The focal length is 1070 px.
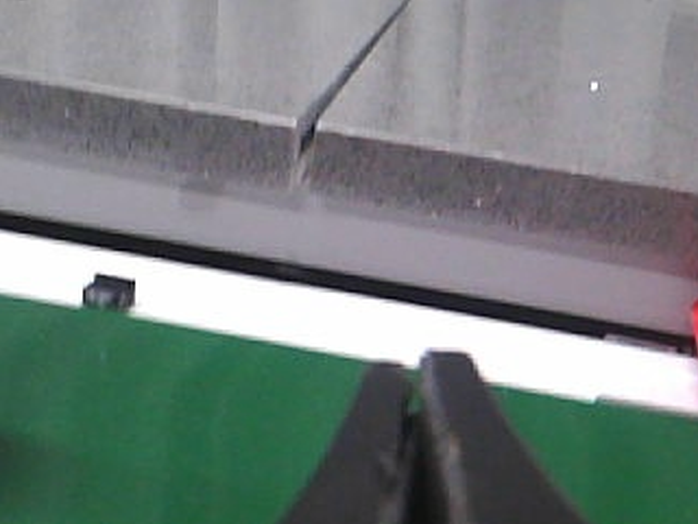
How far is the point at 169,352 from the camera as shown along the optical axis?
39.2 cm

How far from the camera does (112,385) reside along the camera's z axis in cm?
37.1

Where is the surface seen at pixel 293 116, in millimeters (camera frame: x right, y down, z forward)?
(-29, -75, 554)

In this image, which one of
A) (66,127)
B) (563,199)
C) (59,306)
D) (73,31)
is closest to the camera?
(59,306)

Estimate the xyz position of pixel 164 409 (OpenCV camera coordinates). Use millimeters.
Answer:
(-60, 47, 363)

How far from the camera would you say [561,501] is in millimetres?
85

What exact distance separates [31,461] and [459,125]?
31.1cm

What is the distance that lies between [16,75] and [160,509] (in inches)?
12.72

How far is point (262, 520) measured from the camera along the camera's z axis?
0.320 m

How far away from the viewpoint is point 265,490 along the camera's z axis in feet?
1.089

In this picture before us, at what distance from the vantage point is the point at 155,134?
1.852 feet

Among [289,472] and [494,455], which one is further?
[289,472]

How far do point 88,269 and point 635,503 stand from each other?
343 millimetres

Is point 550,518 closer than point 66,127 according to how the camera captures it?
Yes

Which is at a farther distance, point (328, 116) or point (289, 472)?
point (328, 116)

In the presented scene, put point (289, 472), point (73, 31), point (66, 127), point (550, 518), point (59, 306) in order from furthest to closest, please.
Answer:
point (73, 31) > point (66, 127) > point (59, 306) > point (289, 472) > point (550, 518)

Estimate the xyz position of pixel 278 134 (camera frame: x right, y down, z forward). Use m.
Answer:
(-0.036, -0.065, 0.548)

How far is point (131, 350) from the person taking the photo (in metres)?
0.391

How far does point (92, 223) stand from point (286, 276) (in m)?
0.113

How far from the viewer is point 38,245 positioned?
0.607 m

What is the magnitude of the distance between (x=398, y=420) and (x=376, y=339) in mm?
454

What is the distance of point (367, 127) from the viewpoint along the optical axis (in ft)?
1.805

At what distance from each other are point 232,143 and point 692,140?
25.6 centimetres
